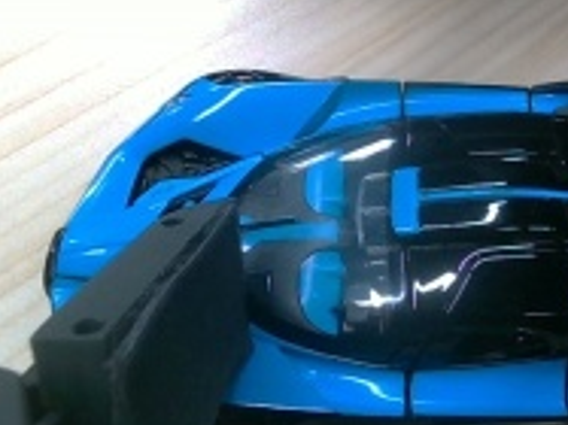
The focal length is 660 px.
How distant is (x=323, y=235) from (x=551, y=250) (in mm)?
32

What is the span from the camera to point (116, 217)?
0.11 m

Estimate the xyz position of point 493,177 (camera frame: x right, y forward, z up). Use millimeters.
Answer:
(29, 89, 5)

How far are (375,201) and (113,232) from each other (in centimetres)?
4.1

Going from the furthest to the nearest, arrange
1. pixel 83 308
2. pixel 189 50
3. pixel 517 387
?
pixel 189 50 → pixel 517 387 → pixel 83 308

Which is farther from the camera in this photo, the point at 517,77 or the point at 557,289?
the point at 517,77

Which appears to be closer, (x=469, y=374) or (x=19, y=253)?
(x=469, y=374)

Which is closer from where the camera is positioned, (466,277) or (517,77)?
(466,277)

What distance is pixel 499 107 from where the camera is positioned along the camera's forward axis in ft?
0.33

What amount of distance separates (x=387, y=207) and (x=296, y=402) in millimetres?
29

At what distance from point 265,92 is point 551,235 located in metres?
0.06

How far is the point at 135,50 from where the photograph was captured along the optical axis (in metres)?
0.17

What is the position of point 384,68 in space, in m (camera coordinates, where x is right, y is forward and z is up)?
(0.024, 0.155, 0.034)

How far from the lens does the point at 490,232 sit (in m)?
0.09

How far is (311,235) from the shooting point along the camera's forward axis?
9.6 centimetres

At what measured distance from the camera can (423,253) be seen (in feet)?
0.28

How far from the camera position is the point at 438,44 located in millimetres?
157

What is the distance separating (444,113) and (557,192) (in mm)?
23

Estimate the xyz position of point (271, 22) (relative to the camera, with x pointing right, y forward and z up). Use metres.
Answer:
(-0.002, 0.166, 0.047)

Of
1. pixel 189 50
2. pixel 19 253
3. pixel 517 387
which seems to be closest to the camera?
pixel 517 387

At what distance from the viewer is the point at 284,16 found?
166mm

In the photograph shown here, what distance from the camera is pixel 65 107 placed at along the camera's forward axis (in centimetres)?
16.0

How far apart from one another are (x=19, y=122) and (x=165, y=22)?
0.133ft
